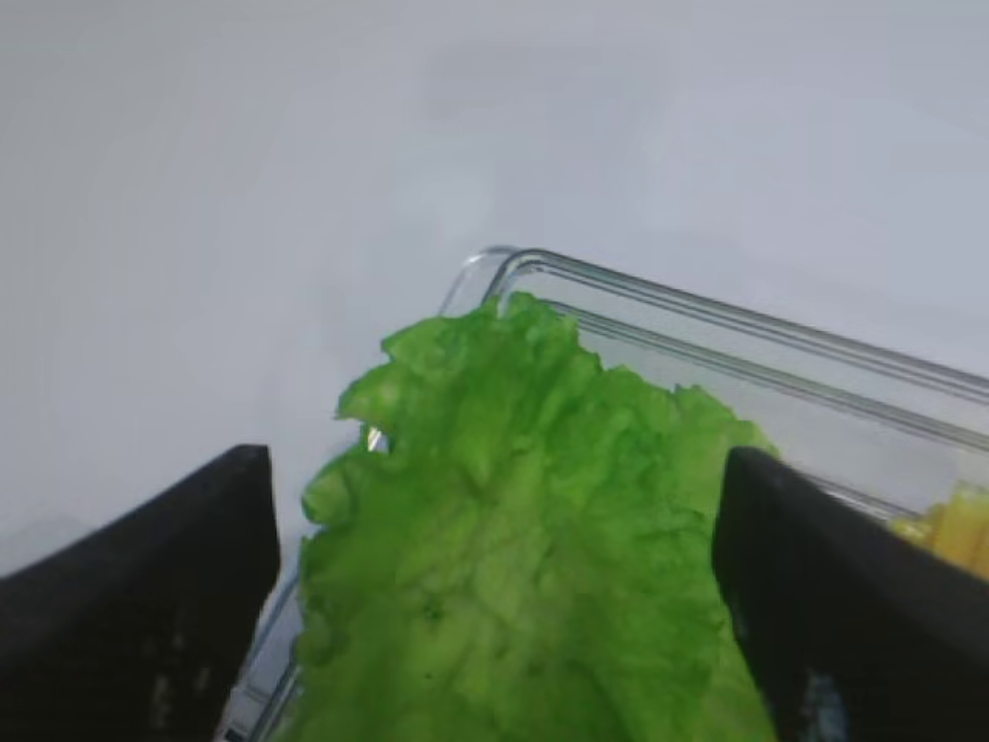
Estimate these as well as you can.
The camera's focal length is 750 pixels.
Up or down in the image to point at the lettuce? Down
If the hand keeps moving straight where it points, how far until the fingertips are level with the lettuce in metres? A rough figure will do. 0.03 m
